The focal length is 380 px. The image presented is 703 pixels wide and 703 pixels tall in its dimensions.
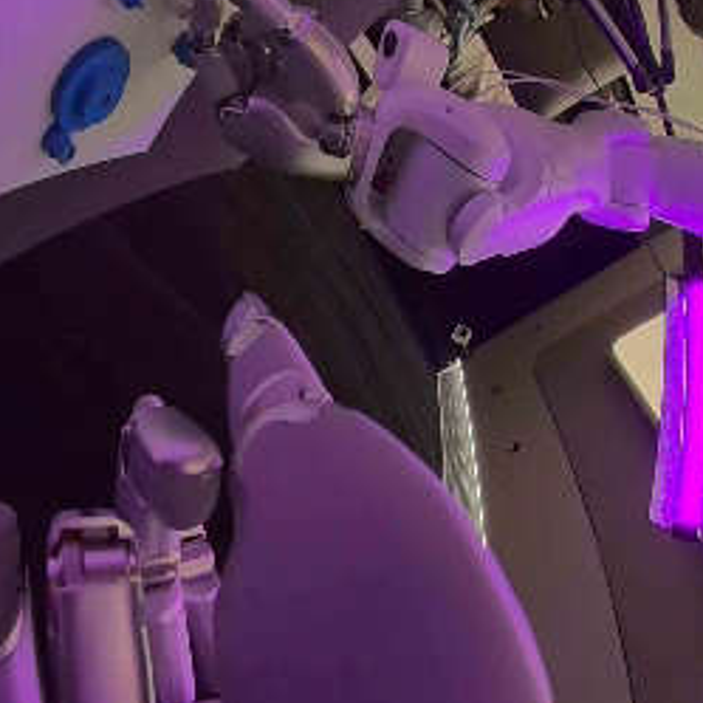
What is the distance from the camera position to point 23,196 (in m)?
0.23

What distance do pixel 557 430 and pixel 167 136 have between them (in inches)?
82.93

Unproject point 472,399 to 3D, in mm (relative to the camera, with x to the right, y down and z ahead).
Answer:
(800, 223, 2490)

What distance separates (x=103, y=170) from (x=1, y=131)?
0.18 metres

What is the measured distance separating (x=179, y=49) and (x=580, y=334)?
2660mm

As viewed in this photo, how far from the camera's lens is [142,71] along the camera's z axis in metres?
0.26

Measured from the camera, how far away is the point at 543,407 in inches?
83.74

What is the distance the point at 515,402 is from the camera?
2.27 m

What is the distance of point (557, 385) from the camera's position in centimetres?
217.6

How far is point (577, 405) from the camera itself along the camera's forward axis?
2.00 m

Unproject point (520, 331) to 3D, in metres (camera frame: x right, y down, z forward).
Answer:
(1.222, -0.156, 2.715)

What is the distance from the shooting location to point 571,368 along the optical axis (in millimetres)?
2212

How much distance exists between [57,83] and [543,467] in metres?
2.12

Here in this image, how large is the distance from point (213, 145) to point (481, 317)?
2.52 m

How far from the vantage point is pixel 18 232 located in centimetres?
25.8

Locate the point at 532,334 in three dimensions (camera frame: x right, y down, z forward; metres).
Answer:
(1.270, -0.142, 2.626)

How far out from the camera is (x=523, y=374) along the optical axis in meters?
2.40
